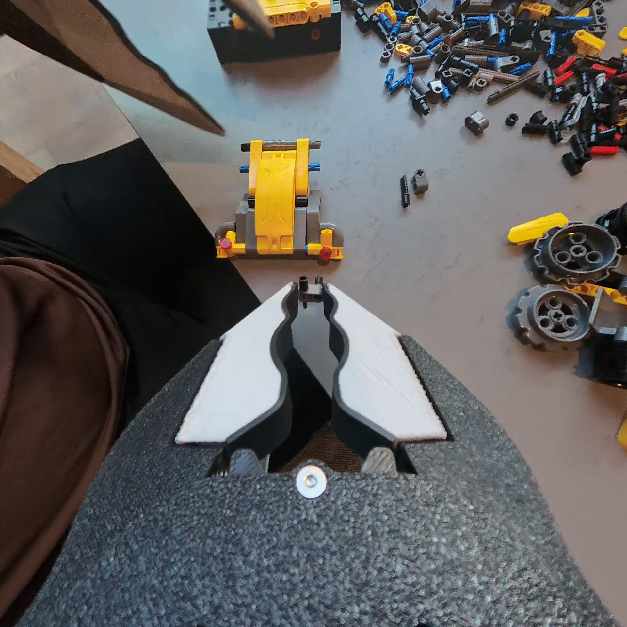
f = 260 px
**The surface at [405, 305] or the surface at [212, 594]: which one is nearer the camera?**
the surface at [212, 594]

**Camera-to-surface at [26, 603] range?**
around 211 millimeters

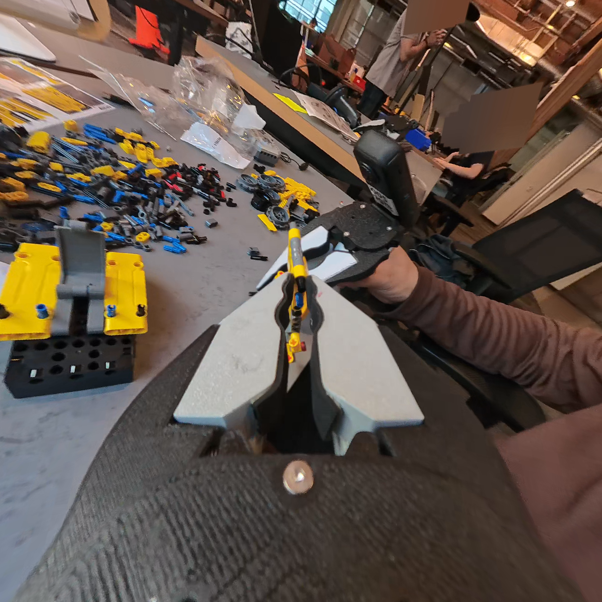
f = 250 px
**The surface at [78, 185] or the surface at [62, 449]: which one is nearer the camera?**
the surface at [62, 449]

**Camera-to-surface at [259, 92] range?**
around 662 millimeters

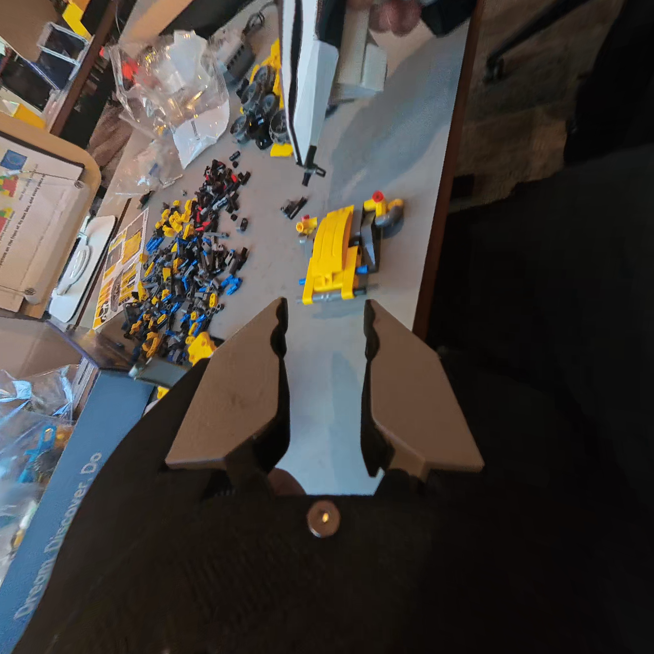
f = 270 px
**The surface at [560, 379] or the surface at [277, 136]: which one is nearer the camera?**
the surface at [560, 379]

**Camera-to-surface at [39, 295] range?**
around 419 millimeters

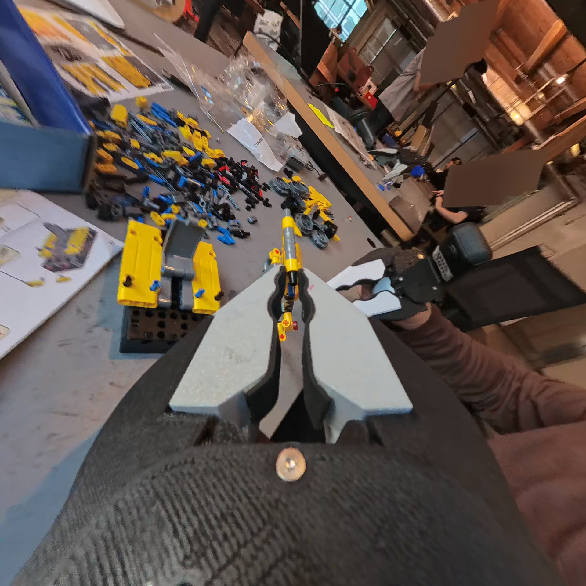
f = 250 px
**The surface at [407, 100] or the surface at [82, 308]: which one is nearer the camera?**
the surface at [82, 308]

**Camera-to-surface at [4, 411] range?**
around 127 millimeters

